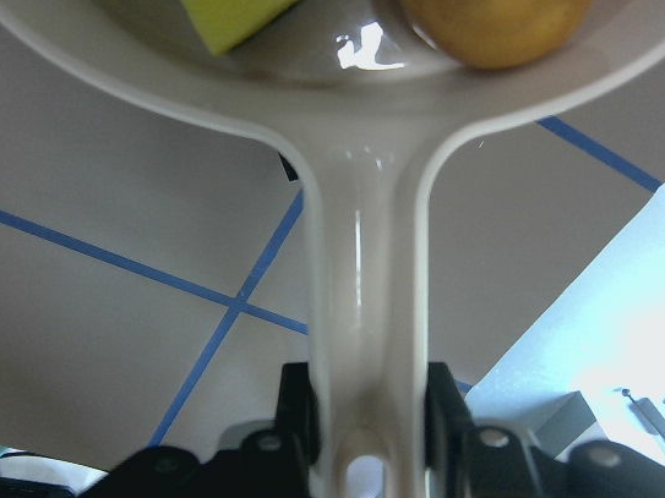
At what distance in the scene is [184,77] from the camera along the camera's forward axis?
16.9 centimetres

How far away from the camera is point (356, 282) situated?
141 millimetres

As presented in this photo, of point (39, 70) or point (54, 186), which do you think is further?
point (54, 186)

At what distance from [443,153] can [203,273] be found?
0.325 m

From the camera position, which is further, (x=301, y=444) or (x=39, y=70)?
(x=39, y=70)

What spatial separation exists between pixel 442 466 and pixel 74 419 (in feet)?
1.512

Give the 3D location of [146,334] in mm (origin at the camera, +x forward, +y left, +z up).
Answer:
(461, 151, -69)

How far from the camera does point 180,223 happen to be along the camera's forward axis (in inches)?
16.21

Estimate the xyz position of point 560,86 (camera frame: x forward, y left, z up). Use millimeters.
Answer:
(145, -57, 41)

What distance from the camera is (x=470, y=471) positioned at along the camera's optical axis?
102 mm

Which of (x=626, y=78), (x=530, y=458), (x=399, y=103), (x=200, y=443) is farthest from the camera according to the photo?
(x=200, y=443)

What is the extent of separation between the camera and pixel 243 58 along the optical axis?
19.0cm

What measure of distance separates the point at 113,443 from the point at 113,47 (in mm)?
454

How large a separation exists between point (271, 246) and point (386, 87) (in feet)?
0.835

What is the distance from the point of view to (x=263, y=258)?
0.435 meters

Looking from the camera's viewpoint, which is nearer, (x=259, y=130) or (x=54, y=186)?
(x=259, y=130)

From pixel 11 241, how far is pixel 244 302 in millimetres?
173

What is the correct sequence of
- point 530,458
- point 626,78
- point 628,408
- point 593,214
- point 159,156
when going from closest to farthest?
point 530,458 → point 626,78 → point 159,156 → point 593,214 → point 628,408

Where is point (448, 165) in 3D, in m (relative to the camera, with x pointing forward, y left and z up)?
(0.410, -0.083, 0.059)

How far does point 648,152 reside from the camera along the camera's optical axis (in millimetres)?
421

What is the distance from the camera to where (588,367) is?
1.497 m

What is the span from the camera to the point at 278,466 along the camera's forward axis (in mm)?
102

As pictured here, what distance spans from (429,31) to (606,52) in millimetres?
57
